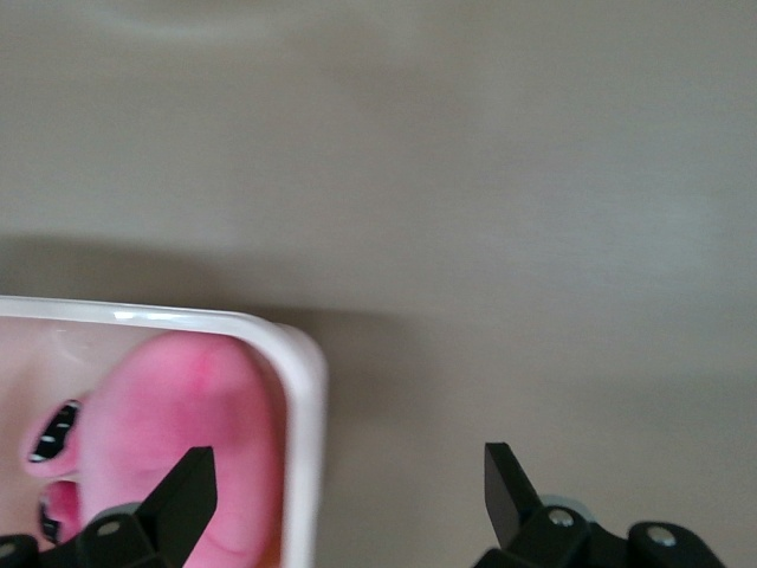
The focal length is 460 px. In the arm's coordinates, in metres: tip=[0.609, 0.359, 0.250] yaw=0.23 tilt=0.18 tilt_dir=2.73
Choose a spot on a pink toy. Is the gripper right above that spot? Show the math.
Pink toy: at (187, 389)
Spot straight below the gripper: (408, 349)
Offset right in the image: about -0.135 m
Offset up in the image: about -0.008 m
Image right, in the arm's axes = (cos(yaw), sin(yaw)) = (cos(0.23), sin(0.23)) = (0.974, 0.228)
Image up, in the arm's axes = (-sin(yaw), cos(yaw)) = (-0.228, 0.974)
Move = offset right * image right + offset up * image up = -0.135 * (0.974, 0.228) + (-0.008) * (-0.228, 0.974) = (-0.130, -0.039) m
New position = tip + move = (0.609, 0.359) + (-0.130, -0.039) = (0.479, 0.320) m
Distance to move = sqrt((-0.130)^2 + (-0.039)^2) = 0.136 m
Lined up (within 0.02 m)? 0.136 >= 0.02, so no
